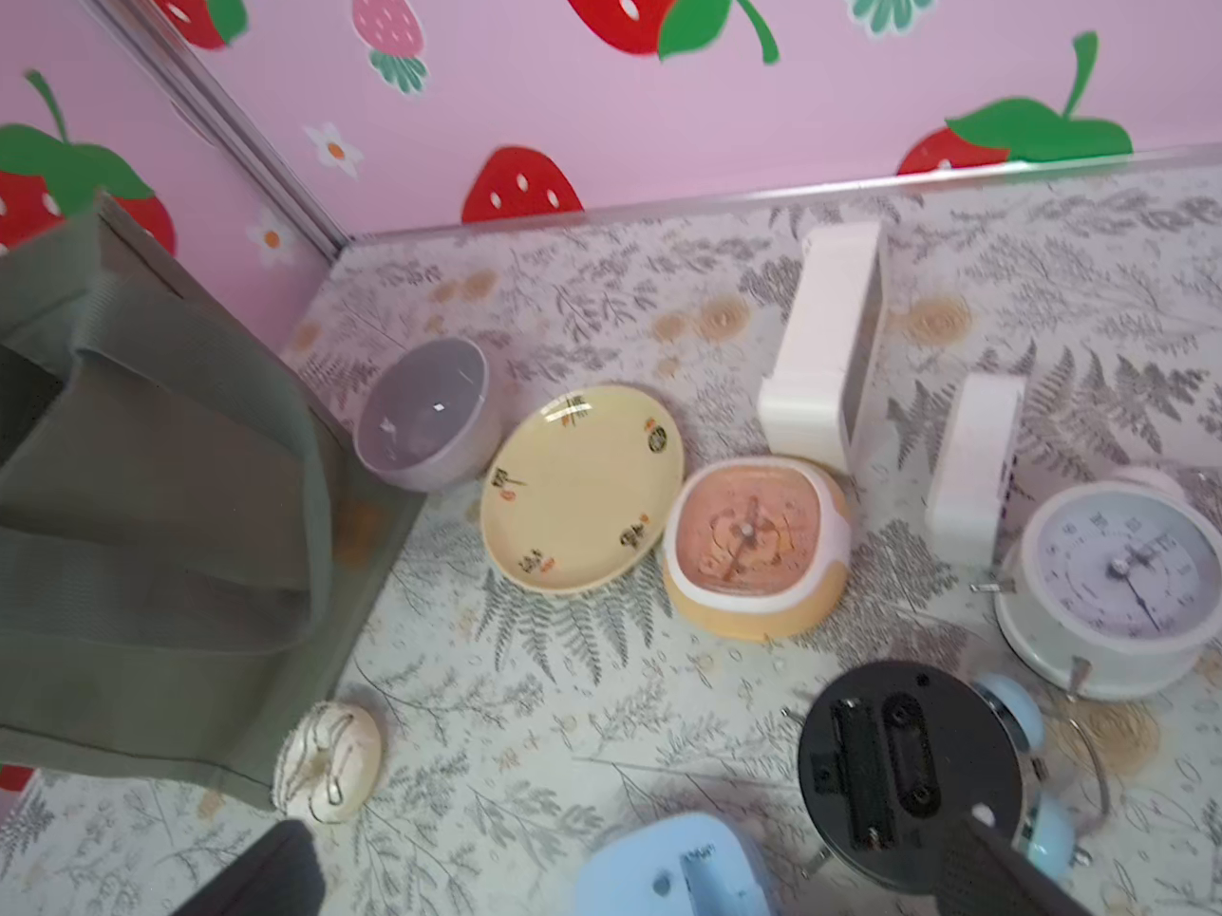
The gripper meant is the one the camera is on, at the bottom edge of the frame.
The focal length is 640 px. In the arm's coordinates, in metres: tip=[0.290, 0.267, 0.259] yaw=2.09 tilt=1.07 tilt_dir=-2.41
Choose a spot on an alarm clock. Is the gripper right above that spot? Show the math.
Alarm clock: pixel (1124, 577)
Where the gripper would land: (830, 914)
Gap right in the picture ≈ 0.145 m
Gap up in the picture ≈ 0.113 m
Picture right, in the arm's axes = (cos(yaw), sin(yaw)) = (cos(2.09), sin(2.09)) = (-0.496, 0.868)
Picture up, in the arm's axes = (-sin(yaw), cos(yaw)) = (-0.868, -0.496)
Move = gap right · picture right + gap up · picture up = 0.145 · (-0.496, 0.868) + 0.113 · (-0.868, -0.496) = (-0.170, 0.070) m
Goal = tip + move = (0.290, 0.267) + (-0.170, 0.070) = (0.120, 0.337) m
Distance to move = √((-0.170)² + 0.070²) = 0.184 m
Lined up (within 0.02 m)? 0.184 ≥ 0.02, so no
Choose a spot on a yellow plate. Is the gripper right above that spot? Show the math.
Yellow plate: pixel (586, 475)
Where the gripper would land: (830, 914)
Gap right in the picture ≈ -0.128 m
Gap up in the picture ≈ 0.250 m
Picture right, in the arm's axes = (cos(yaw), sin(yaw)) = (cos(2.09), sin(2.09)) = (-0.496, 0.868)
Picture up, in the arm's axes = (-sin(yaw), cos(yaw)) = (-0.868, -0.496)
Move = gap right · picture right + gap up · picture up = -0.128 · (-0.496, 0.868) + 0.250 · (-0.868, -0.496) = (-0.154, -0.235) m
Goal = tip + move = (0.290, 0.267) + (-0.154, -0.235) = (0.136, 0.032) m
Distance to move = √((-0.154)² + (-0.235)²) = 0.281 m
Lined up (within 0.02 m)? 0.281 ≥ 0.02, so no
